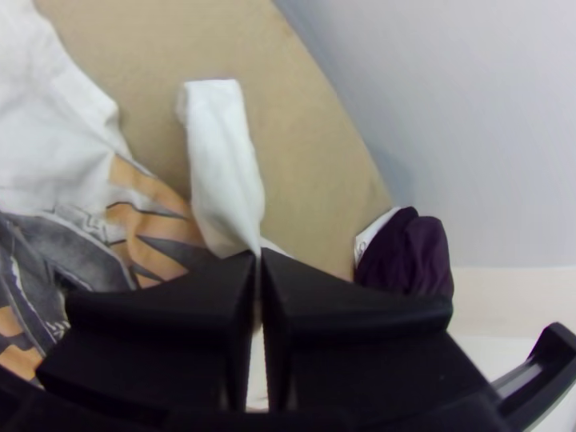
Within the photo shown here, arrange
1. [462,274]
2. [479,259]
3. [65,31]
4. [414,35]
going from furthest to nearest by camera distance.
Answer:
1. [462,274]
2. [479,259]
3. [414,35]
4. [65,31]

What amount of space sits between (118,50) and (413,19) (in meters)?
0.425

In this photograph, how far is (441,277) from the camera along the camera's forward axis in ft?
1.377

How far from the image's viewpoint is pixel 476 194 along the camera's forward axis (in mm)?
563

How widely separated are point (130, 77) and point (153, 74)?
0.022 metres

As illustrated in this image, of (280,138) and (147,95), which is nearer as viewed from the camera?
(147,95)

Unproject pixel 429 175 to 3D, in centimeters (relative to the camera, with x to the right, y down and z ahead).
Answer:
(34.3, -8.7, 59.7)

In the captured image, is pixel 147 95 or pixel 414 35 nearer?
pixel 147 95

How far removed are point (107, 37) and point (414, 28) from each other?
1.433ft

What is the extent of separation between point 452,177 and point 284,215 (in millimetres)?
474

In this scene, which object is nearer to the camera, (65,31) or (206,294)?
(206,294)

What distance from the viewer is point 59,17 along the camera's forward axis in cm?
11.8

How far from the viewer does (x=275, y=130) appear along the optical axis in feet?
0.989

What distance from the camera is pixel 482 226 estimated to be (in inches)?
25.11

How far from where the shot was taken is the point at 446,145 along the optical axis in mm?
504

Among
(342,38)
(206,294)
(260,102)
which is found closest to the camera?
(206,294)

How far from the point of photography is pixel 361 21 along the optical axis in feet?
1.214

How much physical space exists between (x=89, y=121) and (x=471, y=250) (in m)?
0.967

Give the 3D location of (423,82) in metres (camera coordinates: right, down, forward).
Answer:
(0.256, -0.234, 0.415)

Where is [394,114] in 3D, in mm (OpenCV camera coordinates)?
(224, -200, 507)

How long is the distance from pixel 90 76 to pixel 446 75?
0.515 metres

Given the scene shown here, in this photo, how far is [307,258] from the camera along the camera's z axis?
35.0 cm

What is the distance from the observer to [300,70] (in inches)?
13.16
